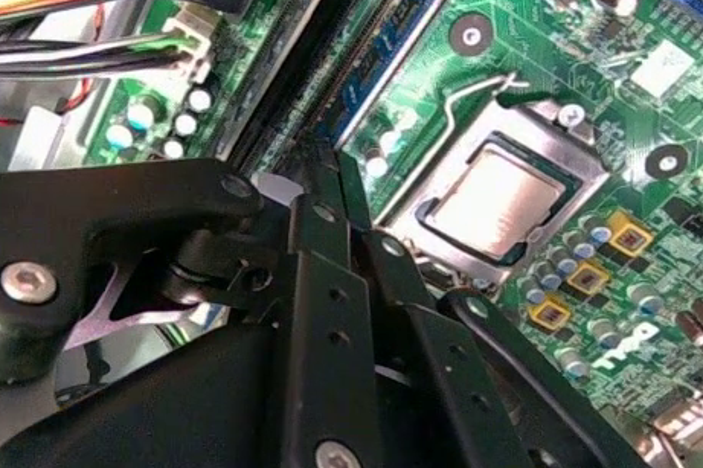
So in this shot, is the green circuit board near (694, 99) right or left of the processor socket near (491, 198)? Right.
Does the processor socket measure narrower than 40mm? Nope.
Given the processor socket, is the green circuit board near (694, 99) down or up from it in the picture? Up.
